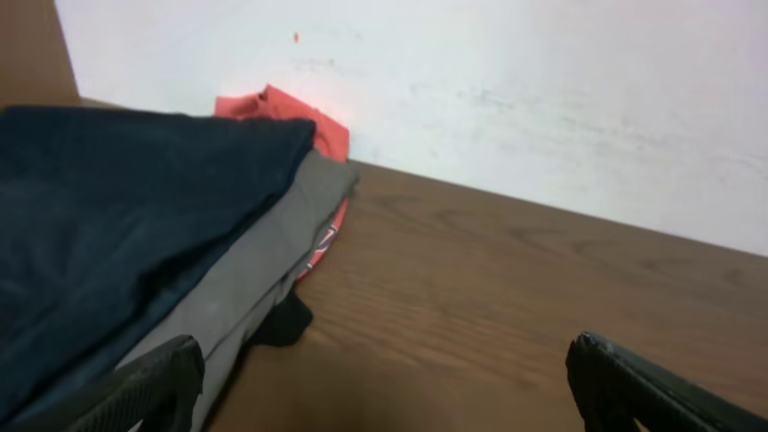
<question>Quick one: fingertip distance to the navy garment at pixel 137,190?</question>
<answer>That's about 40.1 cm.</answer>
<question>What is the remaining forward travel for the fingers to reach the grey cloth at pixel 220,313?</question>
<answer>About 16.8 cm, forward only.</answer>
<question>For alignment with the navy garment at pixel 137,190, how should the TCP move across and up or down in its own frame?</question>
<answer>Shift 25.7 cm to the left and 7.9 cm down.</answer>
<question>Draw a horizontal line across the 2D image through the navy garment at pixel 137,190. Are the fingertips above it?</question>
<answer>No.</answer>
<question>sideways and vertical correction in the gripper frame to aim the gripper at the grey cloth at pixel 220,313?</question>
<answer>To center the grey cloth at pixel 220,313 on the tool axis, the gripper moves 13.1 cm to the left and 13.0 cm down.</answer>
